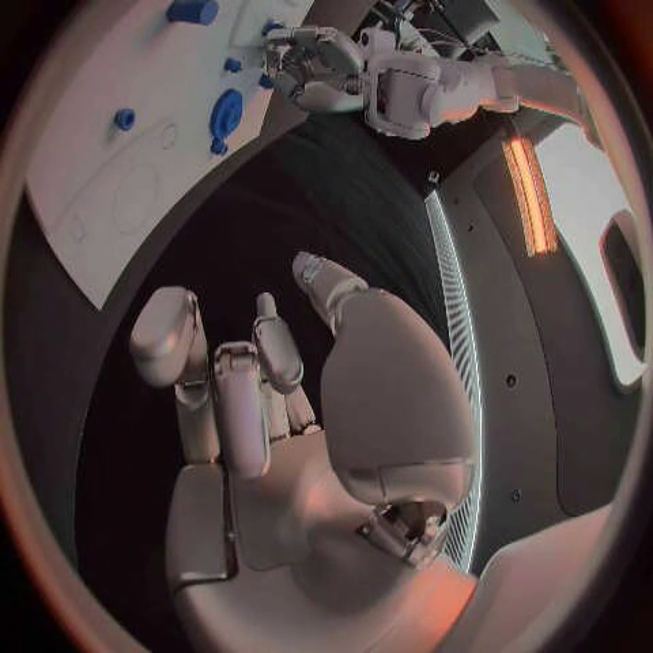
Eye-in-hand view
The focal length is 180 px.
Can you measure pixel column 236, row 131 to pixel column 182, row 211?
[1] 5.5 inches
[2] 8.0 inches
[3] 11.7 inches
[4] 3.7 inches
1
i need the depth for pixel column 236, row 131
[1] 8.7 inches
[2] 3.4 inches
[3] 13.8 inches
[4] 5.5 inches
1
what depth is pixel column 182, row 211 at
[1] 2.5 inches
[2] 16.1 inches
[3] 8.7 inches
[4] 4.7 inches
3
